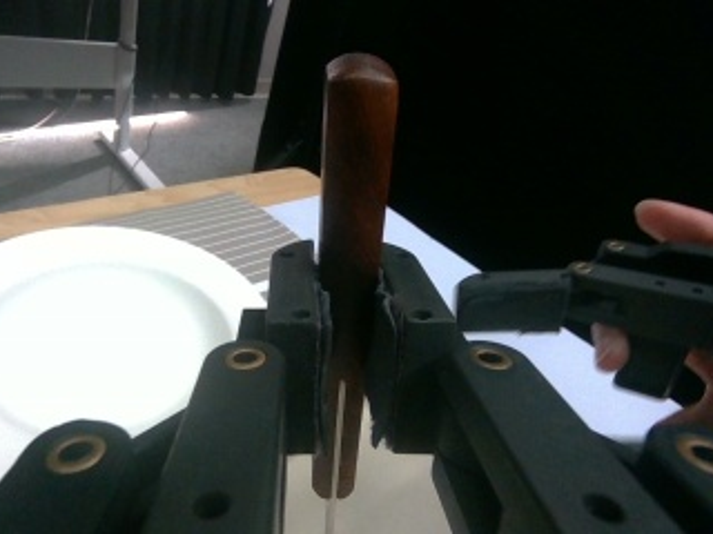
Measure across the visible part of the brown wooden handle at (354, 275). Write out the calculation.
Actual size ≈ 1.1 cm
Opposite edges: (318, 274), (376, 277)
Apparent size = √((376 - 318)² + (277 - 274)²) = 58 px
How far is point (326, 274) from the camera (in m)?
0.09
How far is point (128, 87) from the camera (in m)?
1.67
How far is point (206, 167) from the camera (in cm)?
195.7
